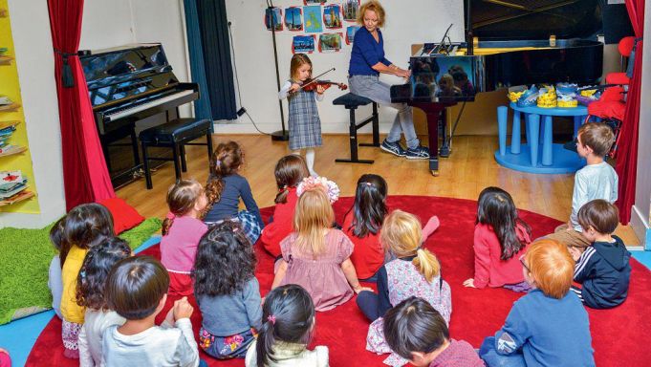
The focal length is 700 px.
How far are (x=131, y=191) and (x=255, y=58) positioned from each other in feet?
7.76

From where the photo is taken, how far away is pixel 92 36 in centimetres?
621

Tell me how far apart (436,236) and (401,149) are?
2.14 m

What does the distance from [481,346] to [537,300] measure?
452mm

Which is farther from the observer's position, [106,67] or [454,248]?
[106,67]

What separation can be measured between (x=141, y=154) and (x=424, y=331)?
4.66 metres

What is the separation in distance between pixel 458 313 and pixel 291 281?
2.72ft

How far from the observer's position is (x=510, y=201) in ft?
11.2

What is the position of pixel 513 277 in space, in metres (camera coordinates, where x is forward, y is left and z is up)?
(3.54, -0.96, -0.48)

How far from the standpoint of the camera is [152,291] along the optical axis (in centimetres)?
249

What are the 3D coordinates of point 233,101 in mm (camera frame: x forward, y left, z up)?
(7676, 1010, 899)

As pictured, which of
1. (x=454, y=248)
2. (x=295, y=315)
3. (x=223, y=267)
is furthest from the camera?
(x=454, y=248)

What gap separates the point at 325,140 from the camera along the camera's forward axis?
23.8 ft

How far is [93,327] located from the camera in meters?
2.87

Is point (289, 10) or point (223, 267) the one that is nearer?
point (223, 267)

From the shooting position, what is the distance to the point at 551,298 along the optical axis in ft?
8.43

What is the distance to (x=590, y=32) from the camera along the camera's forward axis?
591cm

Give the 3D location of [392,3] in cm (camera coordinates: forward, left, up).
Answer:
(694, -67, 179)

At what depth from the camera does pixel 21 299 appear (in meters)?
3.87

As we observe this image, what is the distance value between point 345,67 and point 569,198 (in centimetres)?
307

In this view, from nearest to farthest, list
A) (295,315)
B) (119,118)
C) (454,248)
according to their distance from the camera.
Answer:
(295,315) → (454,248) → (119,118)

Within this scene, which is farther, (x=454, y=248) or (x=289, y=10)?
(x=289, y=10)

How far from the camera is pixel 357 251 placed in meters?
3.69
